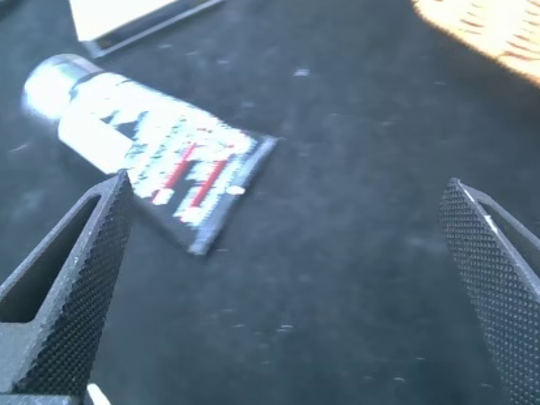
distance from camera to the spot at pixel (x=276, y=372) = 20 cm
camera-to-black tube near (x=147, y=137) distance = 23 cm
Euclidean distance the spot at pixel (x=366, y=118) to the spot at pixel (x=472, y=37) = 7 cm
